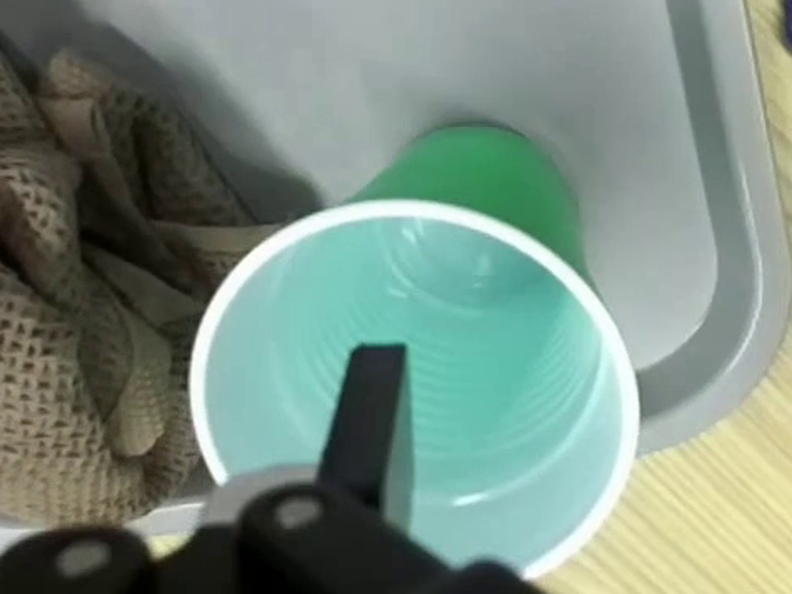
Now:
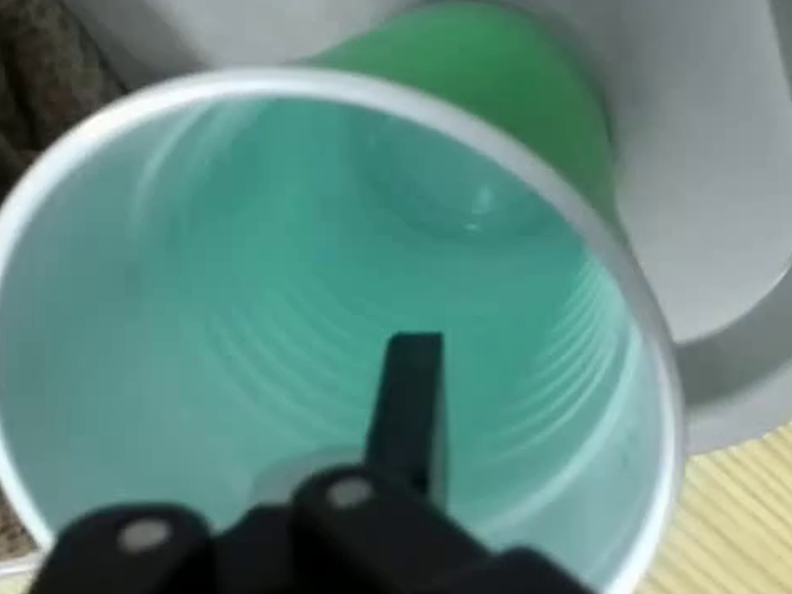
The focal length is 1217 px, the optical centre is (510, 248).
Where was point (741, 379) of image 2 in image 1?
[665, 403]
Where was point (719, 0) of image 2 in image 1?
[658, 133]
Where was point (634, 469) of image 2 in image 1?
[602, 448]
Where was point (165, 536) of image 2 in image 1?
on the gripper
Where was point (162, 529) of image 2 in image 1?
on the gripper
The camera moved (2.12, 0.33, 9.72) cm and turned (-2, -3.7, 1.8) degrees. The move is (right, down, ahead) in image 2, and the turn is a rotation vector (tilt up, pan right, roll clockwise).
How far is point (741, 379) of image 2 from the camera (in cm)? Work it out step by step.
Match in image 1: (665, 403)
Lens distortion: small
With the camera's turn undone = (665, 403) rotated by (2, 3.7, -1.8) degrees = (749, 355)
Shift in y = 355 - 379 = -24 px
Pixels from centre = 355 - 248 = 107 px
Depth = (focal length * move down - pixels from centre * move ahead) / shift = (1217 * 0.33 - 107 * 9.72) / (-24) = (401.61 - 1040.04) / (-24) = -638.43 / (-24) = 26.6 cm
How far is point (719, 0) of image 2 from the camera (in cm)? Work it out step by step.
Match in image 1: (658, 133)
Lens distortion: small
With the camera's turn undone = (658, 133) rotated by (2, 3.7, -1.8) degrees = (735, 83)
Shift in y = 83 - 0 = 83 px
Pixels from centre = 83 - 248 = -165 px
Depth = (focal length * move down - pixels from centre * move ahead) / shift = (1217 * 0.33 - (-165) * 9.72) / 83 = (401.61 - (-1603.8)) / 83 = 2005.41 / 83 = 24.2 cm
